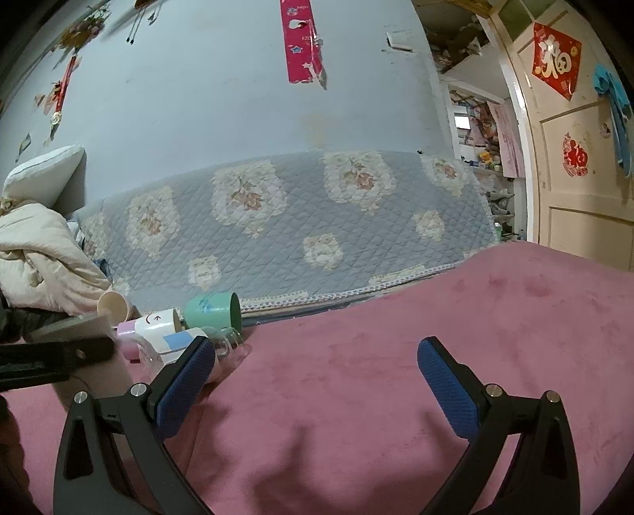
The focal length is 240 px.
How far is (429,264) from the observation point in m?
0.559

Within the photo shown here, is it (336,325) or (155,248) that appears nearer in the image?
(336,325)

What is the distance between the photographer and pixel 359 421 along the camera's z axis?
0.585 feet

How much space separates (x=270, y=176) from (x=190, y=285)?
0.334 meters

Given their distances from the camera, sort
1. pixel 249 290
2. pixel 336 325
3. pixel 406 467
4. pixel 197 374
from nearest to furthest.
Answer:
pixel 197 374 < pixel 406 467 < pixel 336 325 < pixel 249 290

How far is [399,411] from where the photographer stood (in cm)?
18.1

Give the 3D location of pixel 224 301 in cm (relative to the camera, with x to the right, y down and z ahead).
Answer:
(-15.0, 5.5, 37.5)

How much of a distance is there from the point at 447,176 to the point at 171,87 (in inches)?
37.52

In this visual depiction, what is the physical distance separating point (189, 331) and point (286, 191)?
41.2 centimetres

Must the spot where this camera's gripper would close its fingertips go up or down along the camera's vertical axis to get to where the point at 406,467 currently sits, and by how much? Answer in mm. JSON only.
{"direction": "down", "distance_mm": 105}

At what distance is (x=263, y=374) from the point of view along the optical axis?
277 millimetres

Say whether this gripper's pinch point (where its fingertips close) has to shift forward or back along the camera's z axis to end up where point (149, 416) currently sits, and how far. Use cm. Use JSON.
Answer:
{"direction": "back", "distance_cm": 7.4}

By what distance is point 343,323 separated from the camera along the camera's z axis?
0.397 metres

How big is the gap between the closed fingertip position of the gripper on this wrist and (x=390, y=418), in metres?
0.121

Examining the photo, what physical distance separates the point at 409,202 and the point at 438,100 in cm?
48.6

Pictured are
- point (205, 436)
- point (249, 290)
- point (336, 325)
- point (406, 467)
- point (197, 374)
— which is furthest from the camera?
point (249, 290)

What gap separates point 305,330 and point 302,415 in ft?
0.629

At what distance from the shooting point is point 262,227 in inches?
22.43

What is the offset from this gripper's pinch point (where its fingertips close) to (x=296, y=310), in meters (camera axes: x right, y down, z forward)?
(-0.043, 0.054, 0.375)

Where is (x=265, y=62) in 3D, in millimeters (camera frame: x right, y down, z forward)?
(-168, -668, 573)

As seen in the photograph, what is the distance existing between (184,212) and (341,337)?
50.3 cm

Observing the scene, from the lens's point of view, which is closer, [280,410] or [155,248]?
[280,410]

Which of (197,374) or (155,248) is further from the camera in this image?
(155,248)

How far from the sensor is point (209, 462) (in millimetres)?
142

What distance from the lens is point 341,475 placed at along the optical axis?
0.125m

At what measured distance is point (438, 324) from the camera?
0.328 meters

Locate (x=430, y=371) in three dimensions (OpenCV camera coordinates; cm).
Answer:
(5.1, 4.7, 9.3)
